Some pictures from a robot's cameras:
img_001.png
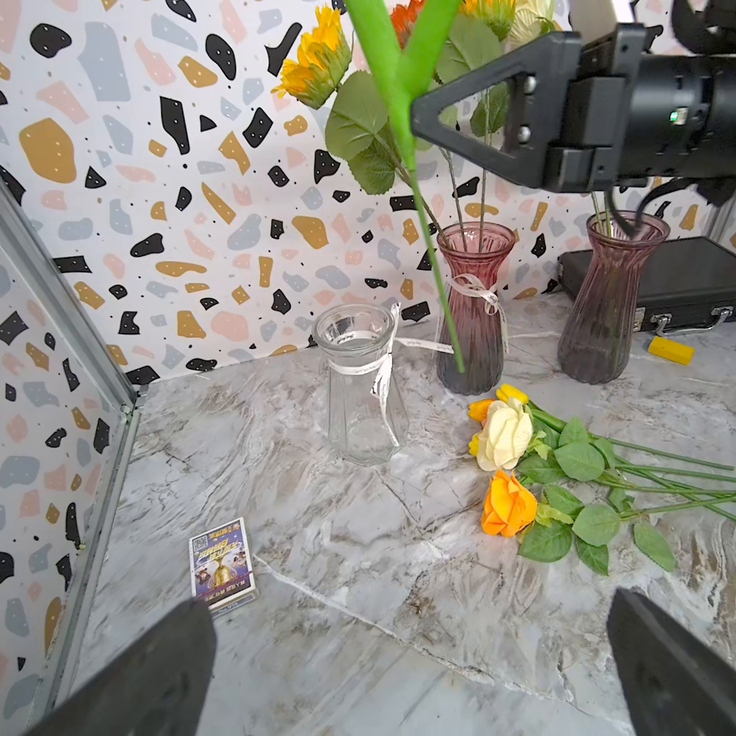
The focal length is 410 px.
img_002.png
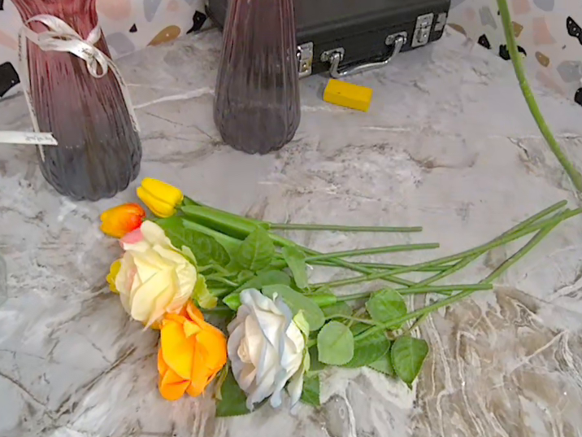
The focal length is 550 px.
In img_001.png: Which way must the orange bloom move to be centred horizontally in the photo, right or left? left
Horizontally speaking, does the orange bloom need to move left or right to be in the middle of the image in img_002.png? right
